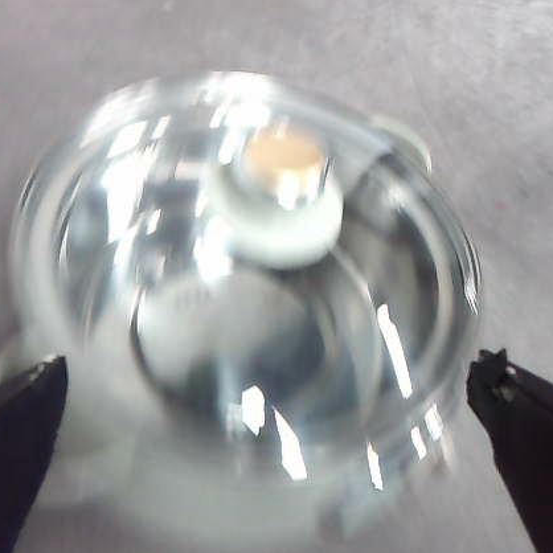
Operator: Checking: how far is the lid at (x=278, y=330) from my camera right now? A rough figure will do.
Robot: Around 42 cm
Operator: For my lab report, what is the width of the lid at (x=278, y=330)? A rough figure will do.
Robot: Around 24 cm
